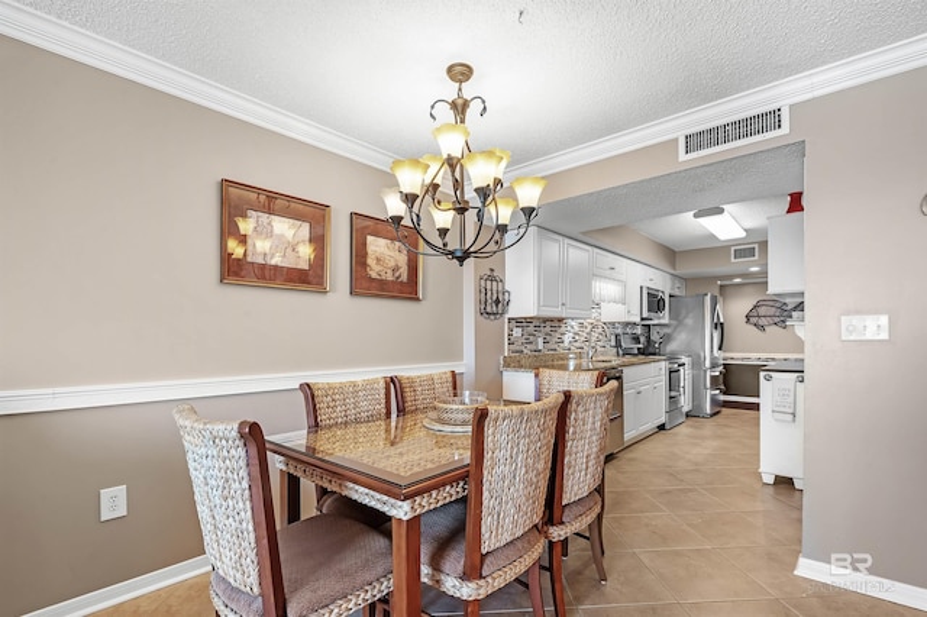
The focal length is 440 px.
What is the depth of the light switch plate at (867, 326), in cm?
203.7
